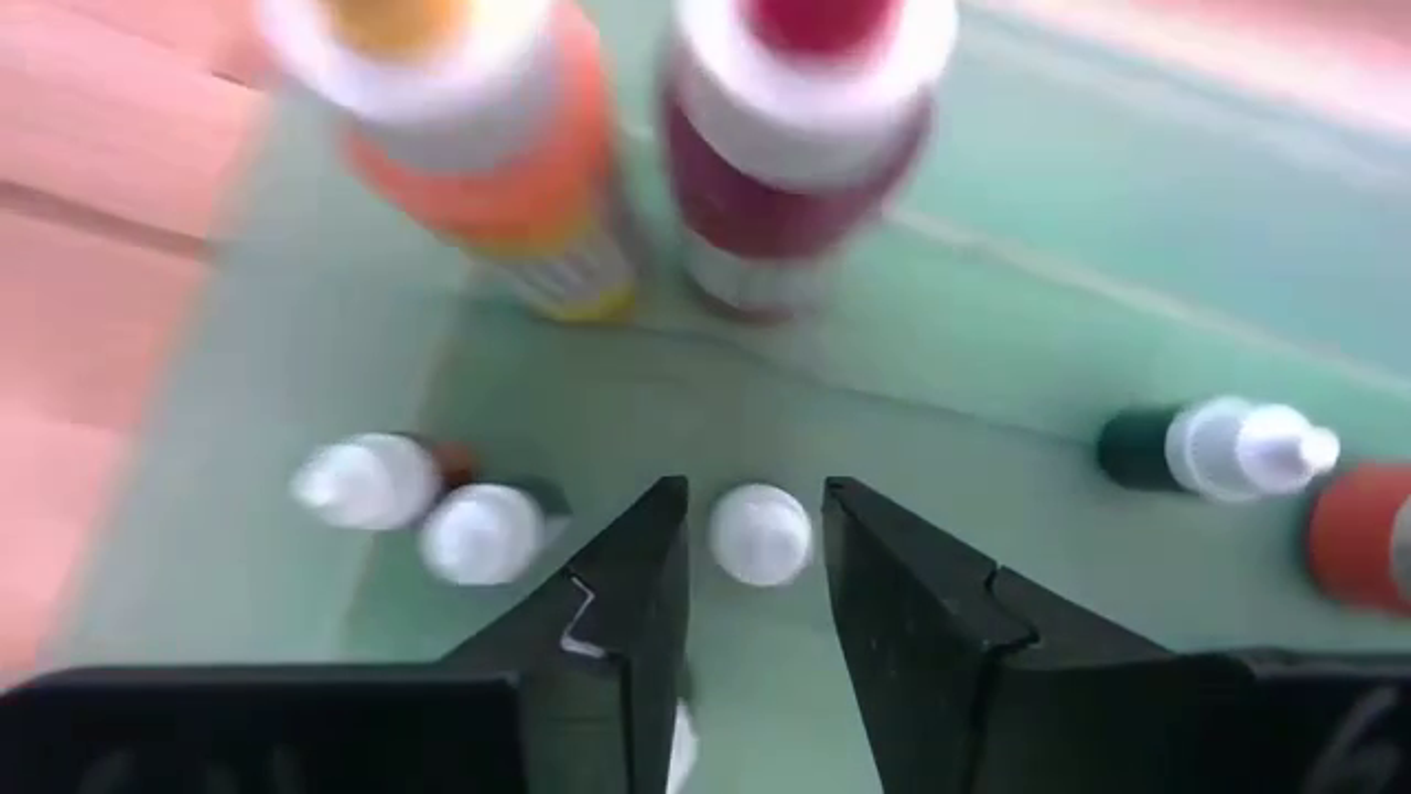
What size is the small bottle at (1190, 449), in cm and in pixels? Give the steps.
Real size ~ 4.7 cm
Edge pixels: (1099, 449), (1339, 449)
Size in the image = 1339 - 1099 = 240 px
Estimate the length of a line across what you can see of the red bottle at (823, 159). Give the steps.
Real size ~ 3.0 cm
Edge pixels: (669, 159), (913, 159)
Size in the image = 913 - 669 = 244 px
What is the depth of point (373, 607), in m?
0.16
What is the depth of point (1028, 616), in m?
0.07
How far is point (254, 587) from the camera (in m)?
0.16
